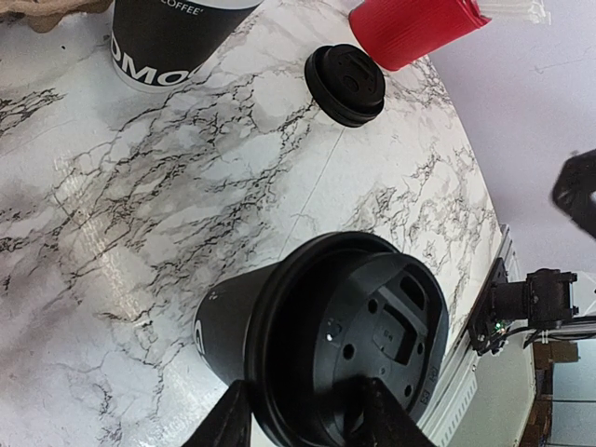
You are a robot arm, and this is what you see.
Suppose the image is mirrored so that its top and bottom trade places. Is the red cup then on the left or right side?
right
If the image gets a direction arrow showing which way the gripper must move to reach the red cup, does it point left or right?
right
